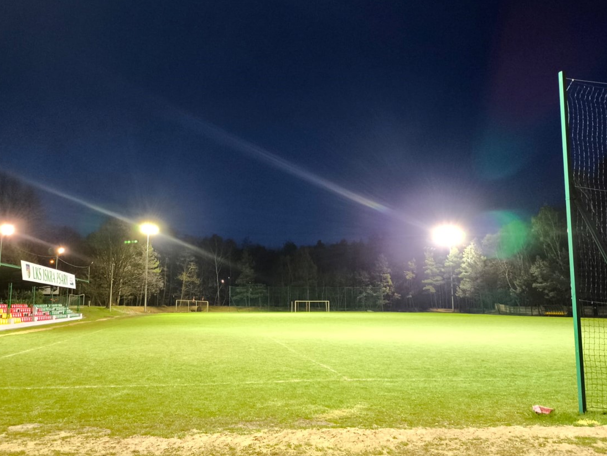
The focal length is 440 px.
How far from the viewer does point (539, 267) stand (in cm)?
4553

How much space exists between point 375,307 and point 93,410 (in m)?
61.7

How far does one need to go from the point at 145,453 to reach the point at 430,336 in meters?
15.9

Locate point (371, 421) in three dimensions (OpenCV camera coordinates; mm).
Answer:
(857, 2454, 5553)

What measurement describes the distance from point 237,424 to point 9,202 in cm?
4747

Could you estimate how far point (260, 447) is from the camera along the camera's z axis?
14.9ft

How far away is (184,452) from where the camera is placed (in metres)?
4.31

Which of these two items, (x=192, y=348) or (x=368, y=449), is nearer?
(x=368, y=449)

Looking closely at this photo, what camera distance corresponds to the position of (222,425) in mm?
5304

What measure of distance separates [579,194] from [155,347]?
1197 cm

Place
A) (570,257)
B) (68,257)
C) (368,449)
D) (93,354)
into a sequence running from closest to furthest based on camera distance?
(368,449) < (570,257) < (93,354) < (68,257)

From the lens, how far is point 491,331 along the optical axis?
22.3 metres

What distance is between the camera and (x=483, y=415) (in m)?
5.91

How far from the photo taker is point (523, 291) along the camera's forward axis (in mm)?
49220

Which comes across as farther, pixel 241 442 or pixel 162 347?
pixel 162 347

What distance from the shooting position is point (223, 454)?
432 centimetres

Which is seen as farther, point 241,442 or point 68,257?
point 68,257

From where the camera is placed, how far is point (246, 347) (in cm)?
1402

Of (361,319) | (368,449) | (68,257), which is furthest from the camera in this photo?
(68,257)

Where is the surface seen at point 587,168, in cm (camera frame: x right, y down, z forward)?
(606, -126, 974)

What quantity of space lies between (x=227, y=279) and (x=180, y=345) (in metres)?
65.5

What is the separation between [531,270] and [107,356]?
44724 millimetres

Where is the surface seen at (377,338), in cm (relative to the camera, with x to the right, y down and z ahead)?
(285, 434, 1719)
